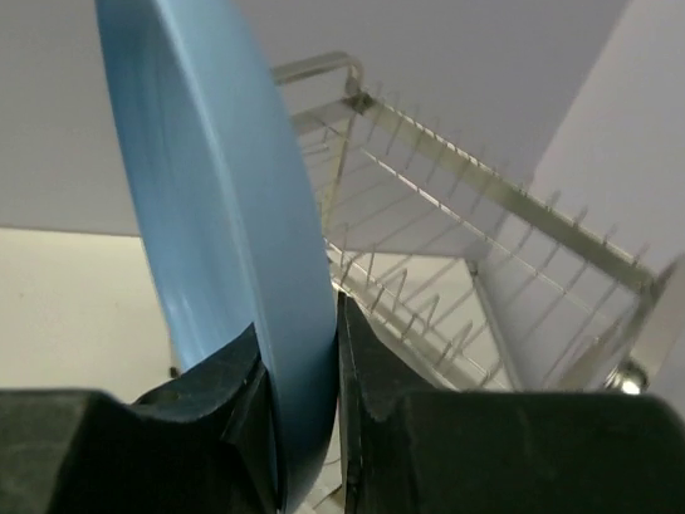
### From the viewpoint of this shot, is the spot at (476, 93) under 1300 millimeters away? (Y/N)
Y

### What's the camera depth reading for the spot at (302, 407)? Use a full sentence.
The distance from the camera to the spot at (302, 407) is 106 millimeters.

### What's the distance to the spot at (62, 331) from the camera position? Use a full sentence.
The image puts the spot at (62, 331) at a depth of 695 millimeters.

